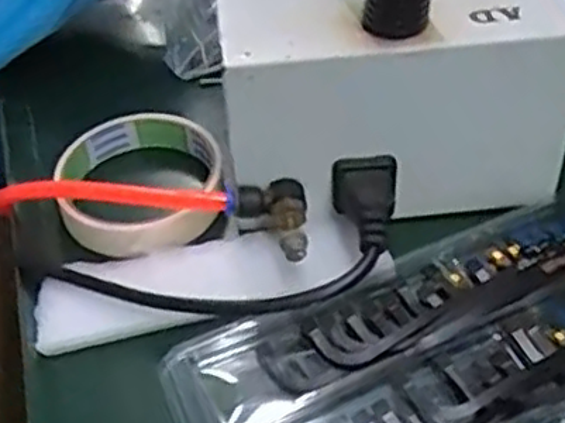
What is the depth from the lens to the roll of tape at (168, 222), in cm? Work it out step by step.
Edges: (52, 174), (224, 174)
Physical span parallel to the image plane ≈ 8.7 cm
Span in the image = 224 - 52 = 172 px
Focal length ≈ 830 px
Depth = focal length × physical span / span in the image = 830 × 8.7 / 172 = 42.0 cm
